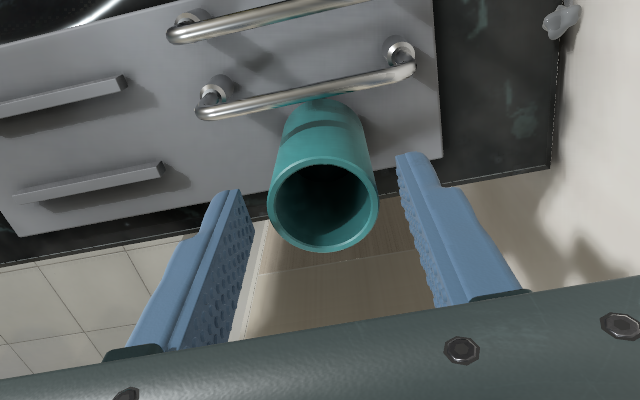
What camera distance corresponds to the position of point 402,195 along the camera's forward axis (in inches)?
5.39

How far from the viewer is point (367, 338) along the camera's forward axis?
0.204 feet

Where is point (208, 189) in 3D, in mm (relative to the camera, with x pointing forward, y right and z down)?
(218, -59, -6)

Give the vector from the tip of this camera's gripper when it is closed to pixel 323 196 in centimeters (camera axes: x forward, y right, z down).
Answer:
(3.5, 0.1, 0.0)

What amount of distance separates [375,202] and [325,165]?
0.06m

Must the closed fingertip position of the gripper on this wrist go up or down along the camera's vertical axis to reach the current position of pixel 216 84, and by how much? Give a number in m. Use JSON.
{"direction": "up", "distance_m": 0.047}

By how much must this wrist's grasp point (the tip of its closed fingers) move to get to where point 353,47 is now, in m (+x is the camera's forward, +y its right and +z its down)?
(0.029, 0.014, -0.065)

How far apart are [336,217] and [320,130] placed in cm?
3.7

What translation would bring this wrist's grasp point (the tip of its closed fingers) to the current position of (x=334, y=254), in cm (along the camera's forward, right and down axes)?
(54.6, 2.4, 9.4)

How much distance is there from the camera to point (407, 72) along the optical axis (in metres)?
0.14

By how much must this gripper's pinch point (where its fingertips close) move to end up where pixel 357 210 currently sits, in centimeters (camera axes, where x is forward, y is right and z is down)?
(1.1, 1.4, 0.6)

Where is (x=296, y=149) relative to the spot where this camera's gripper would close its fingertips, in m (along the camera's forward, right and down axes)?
(-0.006, -0.009, -0.016)

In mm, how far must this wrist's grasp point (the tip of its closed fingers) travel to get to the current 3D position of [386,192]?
83

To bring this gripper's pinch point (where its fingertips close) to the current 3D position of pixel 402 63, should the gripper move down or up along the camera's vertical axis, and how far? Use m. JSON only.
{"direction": "up", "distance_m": 0.046}

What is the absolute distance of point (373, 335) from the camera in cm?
6.2

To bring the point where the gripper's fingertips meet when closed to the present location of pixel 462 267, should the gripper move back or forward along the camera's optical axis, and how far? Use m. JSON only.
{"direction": "back", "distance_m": 0.065}

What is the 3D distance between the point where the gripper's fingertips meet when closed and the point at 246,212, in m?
0.03

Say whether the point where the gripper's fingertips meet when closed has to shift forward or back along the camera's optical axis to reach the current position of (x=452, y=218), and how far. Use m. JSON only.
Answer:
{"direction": "back", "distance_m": 0.049}

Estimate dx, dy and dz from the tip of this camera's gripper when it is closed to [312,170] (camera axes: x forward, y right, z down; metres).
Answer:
(0.043, -0.004, -0.012)

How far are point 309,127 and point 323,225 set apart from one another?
0.130 ft
